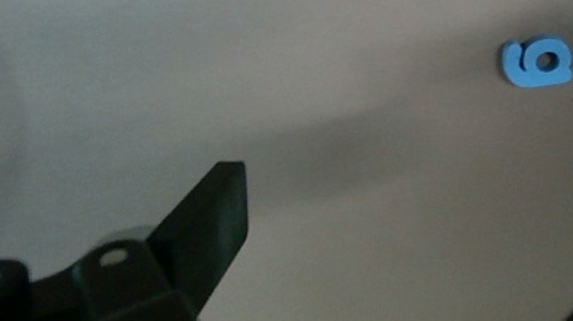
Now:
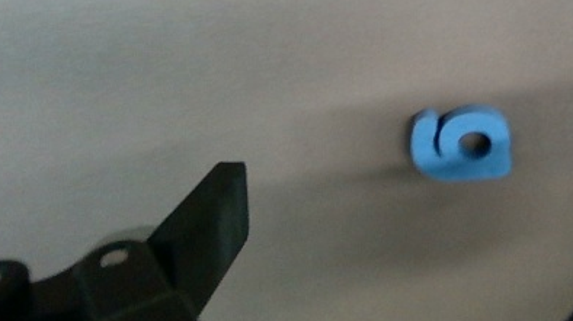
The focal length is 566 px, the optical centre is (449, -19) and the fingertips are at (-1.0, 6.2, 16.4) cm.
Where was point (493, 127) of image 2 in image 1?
[560, 48]
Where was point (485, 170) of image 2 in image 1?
[555, 78]
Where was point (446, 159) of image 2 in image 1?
[529, 72]
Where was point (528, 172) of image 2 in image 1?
out of view
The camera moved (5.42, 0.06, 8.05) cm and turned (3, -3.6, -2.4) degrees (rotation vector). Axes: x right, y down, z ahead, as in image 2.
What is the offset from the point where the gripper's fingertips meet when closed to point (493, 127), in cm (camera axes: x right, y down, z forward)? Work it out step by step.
In image 1: (560, 48)
Lens distortion: small
Without the rotation = (560, 48) rotated by (-3, 3.6, 2.4) degrees = (595, 85)
Disparity in x = 595 − 493 = 102 px
Pixels from centre = 595 − 449 = 146 px
Depth = (focal length × move right − pixels from centre × move ahead) / disparity = (566 × 5.42 − 146 × 8.05) / 102 = (3067.72 − 1175.3) / 102 = 1892.42 / 102 = 18.6 cm
Right of the camera = (x − centre x) × depth / focal length = (493 − 449) × 18.6 / 566 = 1.4 cm
Down from the camera = (y − centre y) × depth / focal length = (127 − (-19)) × 18.6 / 566 = 4.8 cm
From the fingertips = (right, down, depth) − fingertips = (1.4, 4.8, 18.6) − (-1.0, 6.2, 16.4) = (2.4, -1.4, 2.2) cm
Would the fingertips close on that exact spot? no
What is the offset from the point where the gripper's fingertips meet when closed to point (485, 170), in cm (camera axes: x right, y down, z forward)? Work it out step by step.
In image 1: (555, 78)
Lens distortion: small
Without the rotation = (555, 78) rotated by (-3, 3.6, 2.4) degrees = (589, 116)
Disparity in x = 589 − 485 = 104 px
Pixels from centre = 589 − 449 = 140 px
Depth = (focal length × move right − pixels from centre × move ahead) / disparity = (566 × 5.42 − 140 × 8.05) / 104 = (3067.72 − 1127) / 104 = 1940.72 / 104 = 18.7 cm
Right of the camera = (x − centre x) × depth / focal length = (485 − 449) × 18.7 / 566 = 1.2 cm
Down from the camera = (y − centre y) × depth / focal length = (170 − (-19)) × 18.7 / 566 = 6.2 cm
From the fingertips = (right, down, depth) − fingertips = (1.2, 6.2, 18.7) − (-1.0, 6.2, 16.4) = (2.2, 0.0, 2.3) cm
Would the fingertips close on that exact spot? no
